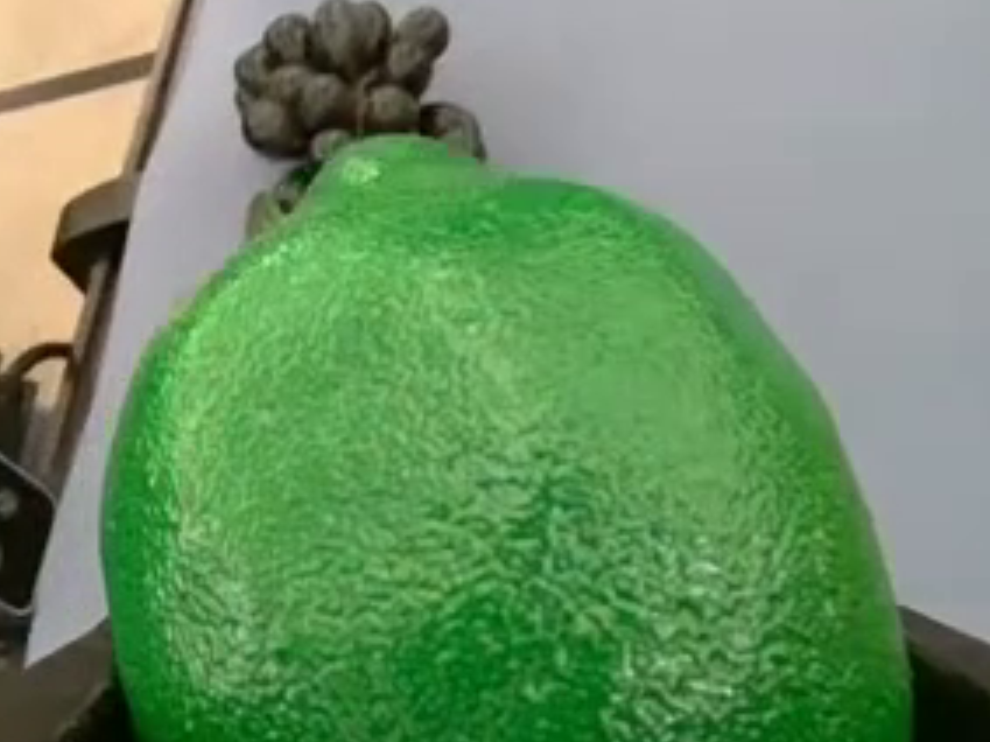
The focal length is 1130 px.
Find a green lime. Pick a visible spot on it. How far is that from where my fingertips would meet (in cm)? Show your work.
Where the fingertips would meet: pixel (504, 649), depth ≈ 10.9 cm
Green lime: pixel (495, 610), depth ≈ 7.7 cm
Forward = object depth - fingertip depth = 7.7 - 10.9 = -3.2 cm
Right of the fingertips ≈ -0.4 cm
Down from the fingertips ≈ -0.8 cm
Distance = √(forward² + right² + down²) = √((-3.2)² + (-0.4)² + (-0.8)²) = 3.3 cm
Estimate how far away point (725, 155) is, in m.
0.347
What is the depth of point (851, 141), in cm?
33.3
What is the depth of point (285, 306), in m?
0.087
